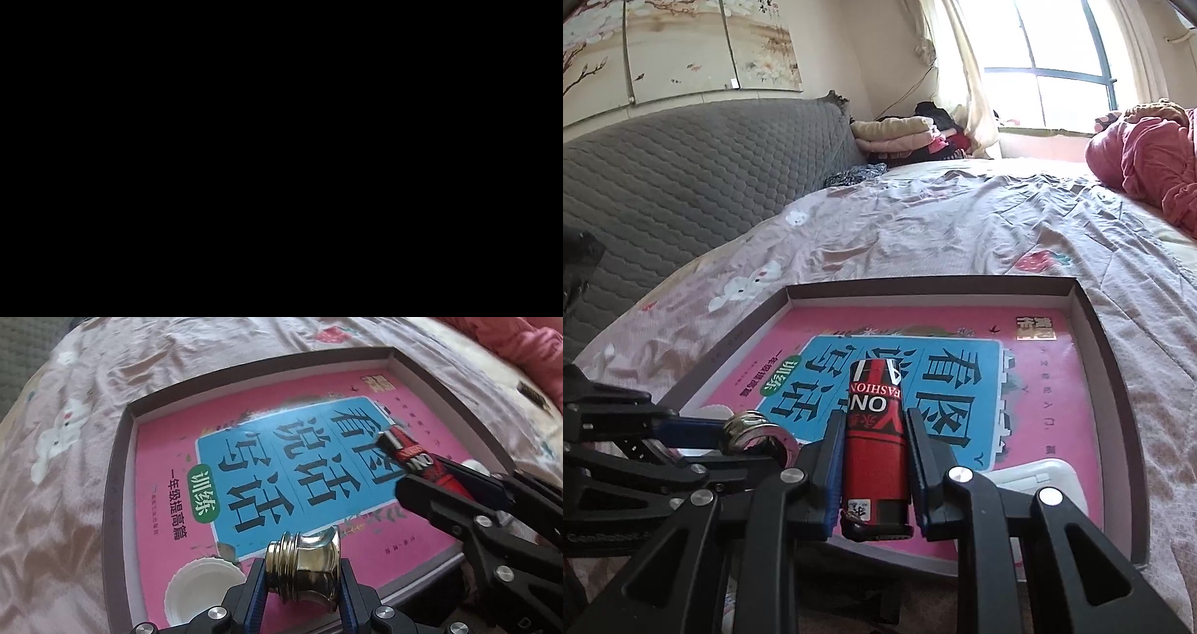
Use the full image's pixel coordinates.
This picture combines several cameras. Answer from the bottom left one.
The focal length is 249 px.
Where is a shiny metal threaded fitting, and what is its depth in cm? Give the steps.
Location: (308, 572)
Opposite edges: (265, 570), (340, 568)
Span in pixels = √((340 − 265)² + (570 − 568)²) = 75 px
True span ≈ 3.3 cm
Distance = focal length × true span / span in pixels = 249 × 3.3 / 75 = 11.0 cm
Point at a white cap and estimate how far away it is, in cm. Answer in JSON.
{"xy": [199, 588], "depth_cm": 11.6}
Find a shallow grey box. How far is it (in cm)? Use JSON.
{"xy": [123, 451], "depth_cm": 16.3}
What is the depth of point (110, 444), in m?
0.193
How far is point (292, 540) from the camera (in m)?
0.114
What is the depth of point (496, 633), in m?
0.126
